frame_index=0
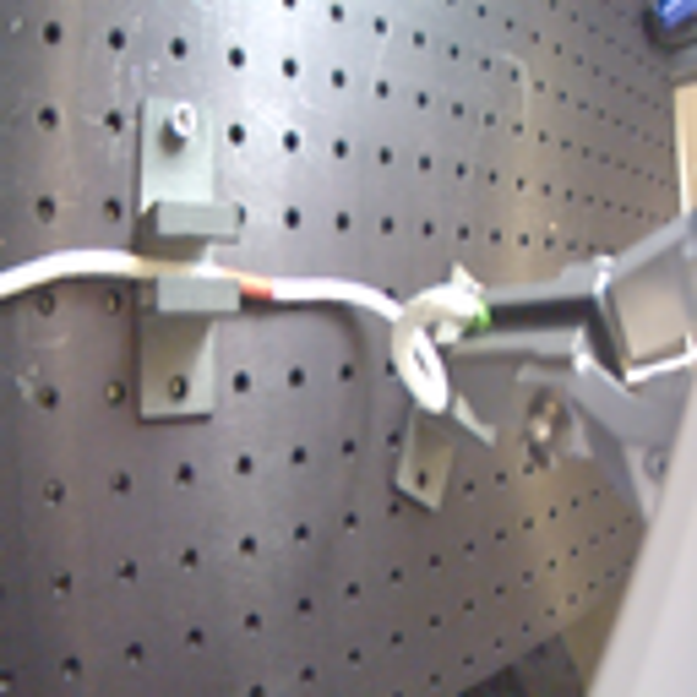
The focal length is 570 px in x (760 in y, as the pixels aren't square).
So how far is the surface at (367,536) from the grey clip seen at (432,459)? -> approximately 4.3 cm
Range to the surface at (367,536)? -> approximately 25.6 cm
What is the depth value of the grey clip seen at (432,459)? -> approximately 27.4 cm
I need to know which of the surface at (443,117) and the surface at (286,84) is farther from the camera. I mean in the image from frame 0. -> the surface at (443,117)
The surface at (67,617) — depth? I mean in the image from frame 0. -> approximately 18.1 cm
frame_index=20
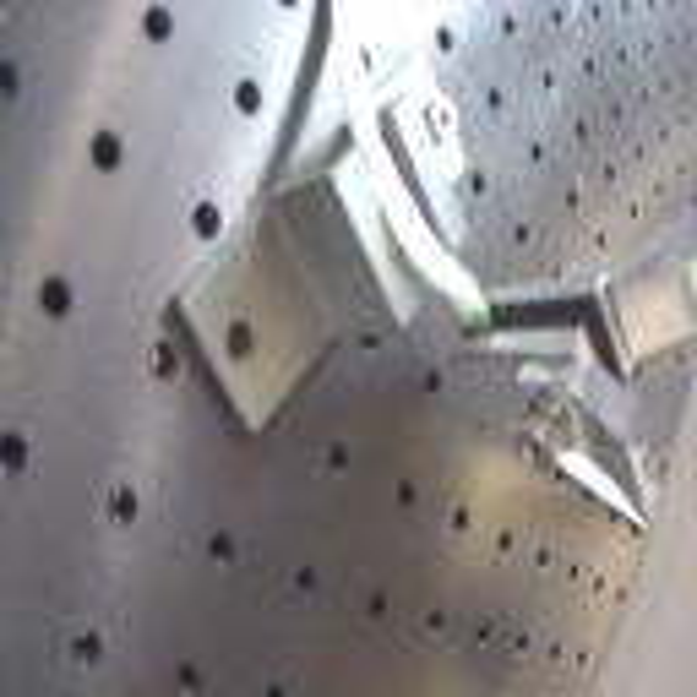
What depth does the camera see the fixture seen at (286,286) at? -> approximately 13.1 cm
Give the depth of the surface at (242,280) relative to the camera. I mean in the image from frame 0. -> approximately 21.5 cm
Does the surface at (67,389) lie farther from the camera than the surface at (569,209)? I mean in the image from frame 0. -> no
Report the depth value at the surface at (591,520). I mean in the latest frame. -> approximately 22.4 cm
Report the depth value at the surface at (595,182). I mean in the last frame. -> approximately 21.9 cm
